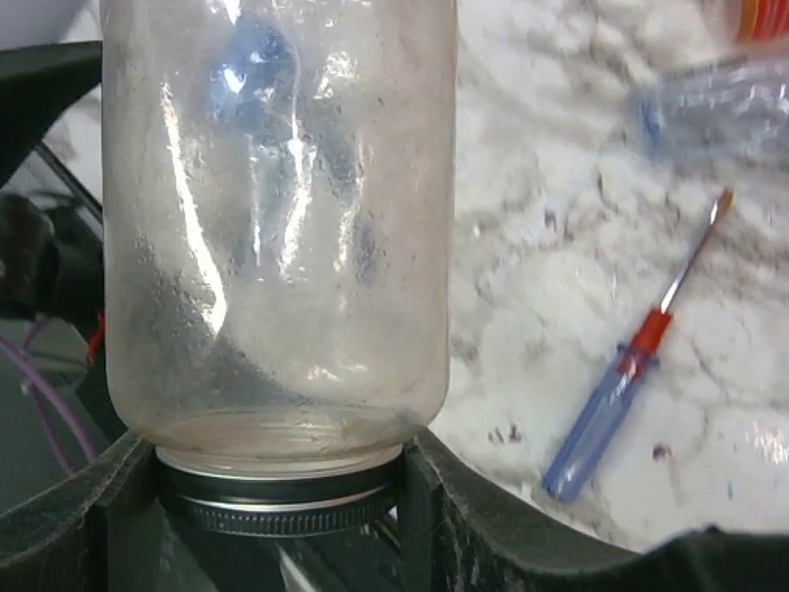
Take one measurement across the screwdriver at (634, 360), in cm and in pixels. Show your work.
Actual size ≈ 19.6 cm
Opposite edges: (554, 498), (732, 196)
Apparent size = √((732 − 554)² + (498 − 196)²) = 351 px
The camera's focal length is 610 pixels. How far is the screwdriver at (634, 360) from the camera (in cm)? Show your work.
Distance = focal length × actual size ÷ apparent size = 610 × 19.6 ÷ 351 = 34.1 cm
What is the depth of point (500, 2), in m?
0.412
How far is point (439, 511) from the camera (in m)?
0.097
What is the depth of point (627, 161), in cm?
36.4
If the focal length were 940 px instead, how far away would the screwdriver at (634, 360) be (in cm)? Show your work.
Distance = focal length × actual size ÷ apparent size = 940 × 19.6 ÷ 351 = 52.5 cm
